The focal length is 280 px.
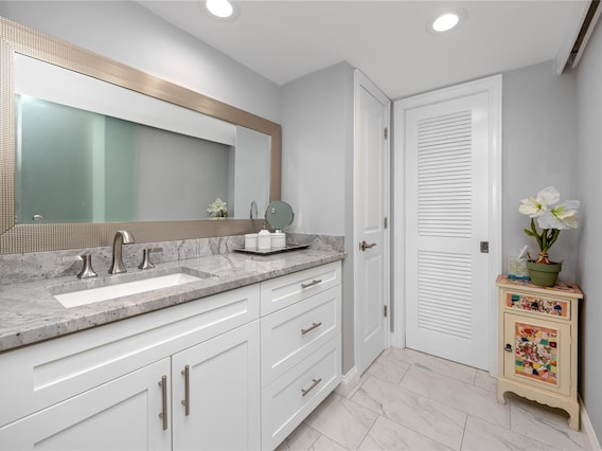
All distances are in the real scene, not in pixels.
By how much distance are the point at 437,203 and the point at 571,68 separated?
1.18m

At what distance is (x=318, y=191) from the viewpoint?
1.93m

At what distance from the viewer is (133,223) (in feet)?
4.62

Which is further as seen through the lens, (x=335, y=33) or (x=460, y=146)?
(x=460, y=146)

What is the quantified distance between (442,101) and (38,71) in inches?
96.6

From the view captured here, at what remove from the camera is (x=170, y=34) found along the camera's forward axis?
5.02 feet

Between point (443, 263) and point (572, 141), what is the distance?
3.81ft

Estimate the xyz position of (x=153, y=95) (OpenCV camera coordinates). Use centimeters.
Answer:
(-76, -67, 147)

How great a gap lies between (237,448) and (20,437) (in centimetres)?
73

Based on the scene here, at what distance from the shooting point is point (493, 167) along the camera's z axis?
195 cm

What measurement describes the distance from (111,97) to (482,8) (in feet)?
6.07

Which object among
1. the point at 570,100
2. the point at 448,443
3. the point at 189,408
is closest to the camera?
the point at 189,408

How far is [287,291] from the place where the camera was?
1.37m

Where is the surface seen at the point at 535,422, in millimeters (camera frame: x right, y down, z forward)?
(1351, 1136, 1513)

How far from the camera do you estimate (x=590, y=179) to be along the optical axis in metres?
1.38

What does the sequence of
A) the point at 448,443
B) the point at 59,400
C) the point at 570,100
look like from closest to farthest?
the point at 59,400, the point at 448,443, the point at 570,100

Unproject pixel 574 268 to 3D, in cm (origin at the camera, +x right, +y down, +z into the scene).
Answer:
(177, 28, 169)

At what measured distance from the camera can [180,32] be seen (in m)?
1.57

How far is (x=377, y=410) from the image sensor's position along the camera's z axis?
165 cm

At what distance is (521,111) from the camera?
1.87 meters

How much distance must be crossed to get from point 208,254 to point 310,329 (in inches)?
30.0

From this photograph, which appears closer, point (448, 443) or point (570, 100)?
point (448, 443)

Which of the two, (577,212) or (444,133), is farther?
(444,133)
